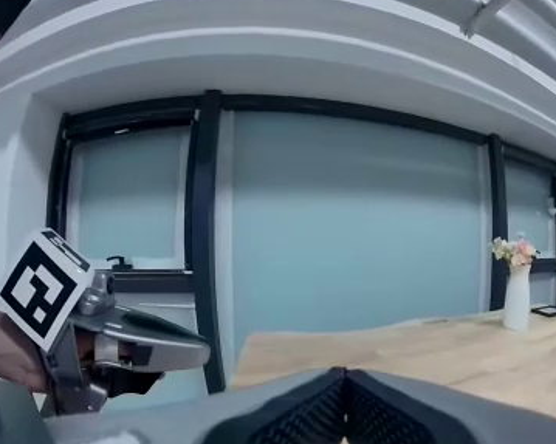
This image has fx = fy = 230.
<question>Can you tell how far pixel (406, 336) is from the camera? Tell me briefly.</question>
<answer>Around 63.0cm.</answer>
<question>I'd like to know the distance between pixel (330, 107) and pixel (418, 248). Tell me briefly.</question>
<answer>Best guess: 93.3cm.</answer>
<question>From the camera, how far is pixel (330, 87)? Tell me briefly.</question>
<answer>Roughly 110.9cm.</answer>
